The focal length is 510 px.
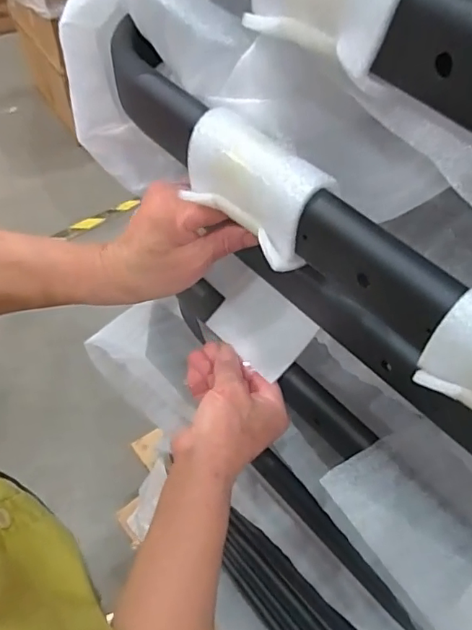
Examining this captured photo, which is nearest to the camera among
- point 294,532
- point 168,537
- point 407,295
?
point 407,295

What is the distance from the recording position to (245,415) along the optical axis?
0.337 meters

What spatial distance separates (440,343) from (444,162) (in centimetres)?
7.9

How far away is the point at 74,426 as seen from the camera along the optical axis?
147.5 cm

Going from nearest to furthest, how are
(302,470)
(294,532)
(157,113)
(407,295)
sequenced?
(407,295)
(157,113)
(302,470)
(294,532)

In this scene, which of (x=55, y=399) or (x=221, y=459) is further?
(x=55, y=399)

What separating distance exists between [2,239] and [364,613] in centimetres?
47.7

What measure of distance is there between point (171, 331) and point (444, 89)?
1.455 ft

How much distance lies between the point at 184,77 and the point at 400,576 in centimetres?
32.8

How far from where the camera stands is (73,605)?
277 mm

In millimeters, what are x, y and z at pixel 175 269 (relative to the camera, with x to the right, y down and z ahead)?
(-40, -26, 348)

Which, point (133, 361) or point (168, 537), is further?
point (133, 361)

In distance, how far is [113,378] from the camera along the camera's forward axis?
642 mm

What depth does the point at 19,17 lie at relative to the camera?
7.586ft

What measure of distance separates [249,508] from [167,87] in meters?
0.436

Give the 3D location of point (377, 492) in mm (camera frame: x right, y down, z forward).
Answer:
(94, 118, 315)

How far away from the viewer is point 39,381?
151.5cm

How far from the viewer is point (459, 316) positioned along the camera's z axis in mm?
209

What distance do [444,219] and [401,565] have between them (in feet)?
0.695

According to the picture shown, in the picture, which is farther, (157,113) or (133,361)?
(133,361)

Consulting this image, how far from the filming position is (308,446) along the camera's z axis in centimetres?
42.1

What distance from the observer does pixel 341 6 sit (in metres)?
0.237

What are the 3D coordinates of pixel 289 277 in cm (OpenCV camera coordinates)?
(3.7, -2.1, 35.4)
